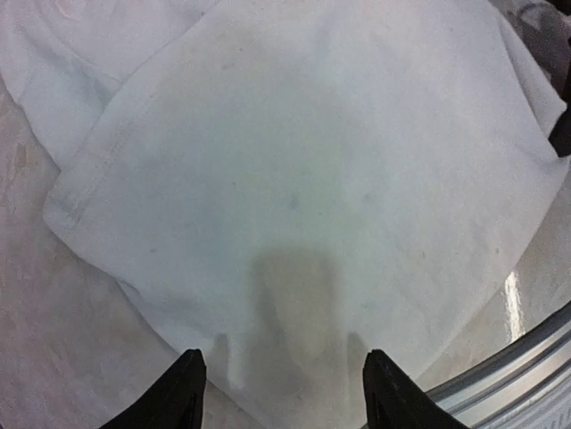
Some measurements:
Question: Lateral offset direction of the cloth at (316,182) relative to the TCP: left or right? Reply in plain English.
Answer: Should be right.

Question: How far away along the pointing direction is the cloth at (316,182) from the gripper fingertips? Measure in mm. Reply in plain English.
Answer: Roughly 80 mm ahead of the tips.

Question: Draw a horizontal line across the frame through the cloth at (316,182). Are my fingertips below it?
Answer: Yes.

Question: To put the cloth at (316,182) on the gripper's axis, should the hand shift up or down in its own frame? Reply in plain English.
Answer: Shift up.

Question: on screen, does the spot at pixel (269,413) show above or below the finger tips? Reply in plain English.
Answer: The spot at pixel (269,413) appears below the finger tips in the photo.

